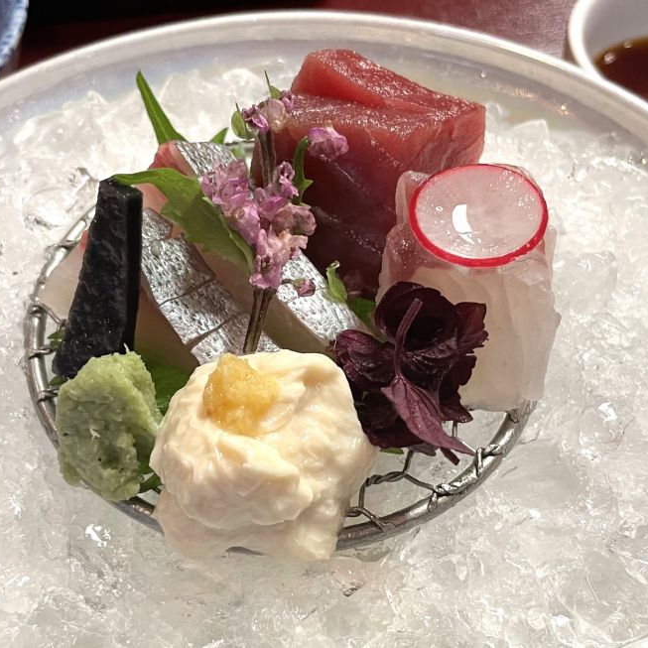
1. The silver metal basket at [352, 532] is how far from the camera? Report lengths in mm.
229mm
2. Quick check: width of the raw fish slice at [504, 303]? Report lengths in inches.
1.4in
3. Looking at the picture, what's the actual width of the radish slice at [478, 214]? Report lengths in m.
0.028m
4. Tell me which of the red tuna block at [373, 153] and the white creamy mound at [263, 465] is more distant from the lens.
the red tuna block
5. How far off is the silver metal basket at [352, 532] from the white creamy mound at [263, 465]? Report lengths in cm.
3.4cm
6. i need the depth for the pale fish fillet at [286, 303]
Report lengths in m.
0.240m
